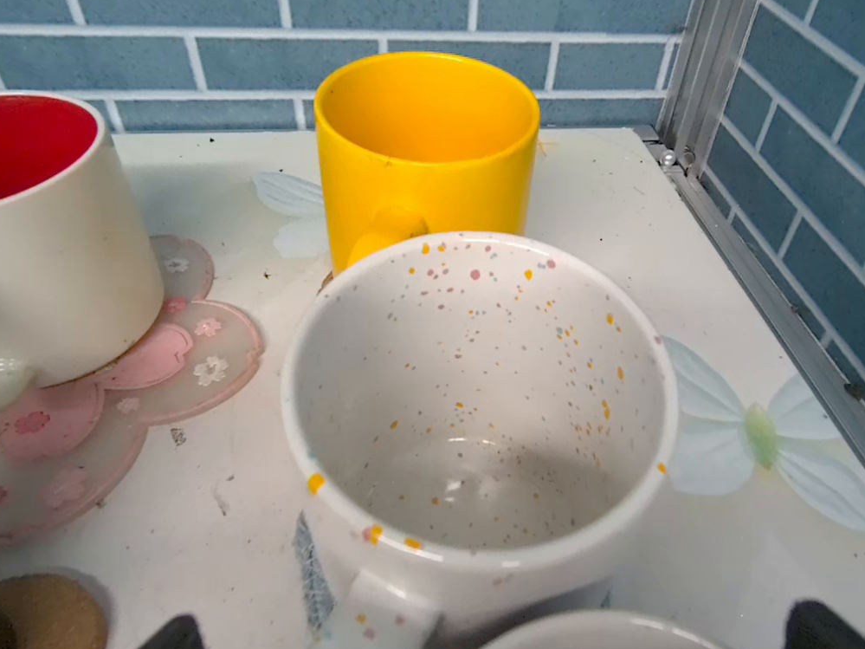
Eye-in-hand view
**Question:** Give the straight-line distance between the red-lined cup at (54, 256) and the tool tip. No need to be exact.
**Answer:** about 197 mm

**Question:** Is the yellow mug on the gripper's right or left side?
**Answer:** left

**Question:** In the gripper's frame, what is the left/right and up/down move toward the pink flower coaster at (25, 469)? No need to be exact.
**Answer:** 169 mm to the left, 60 mm down

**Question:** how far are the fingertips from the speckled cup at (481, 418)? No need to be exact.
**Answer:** about 121 mm

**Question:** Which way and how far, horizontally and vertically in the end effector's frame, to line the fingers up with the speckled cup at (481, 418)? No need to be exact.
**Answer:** 1 mm to the left, 46 mm down

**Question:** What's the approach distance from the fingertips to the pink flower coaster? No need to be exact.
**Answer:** about 102 mm

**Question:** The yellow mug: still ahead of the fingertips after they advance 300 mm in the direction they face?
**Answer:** no

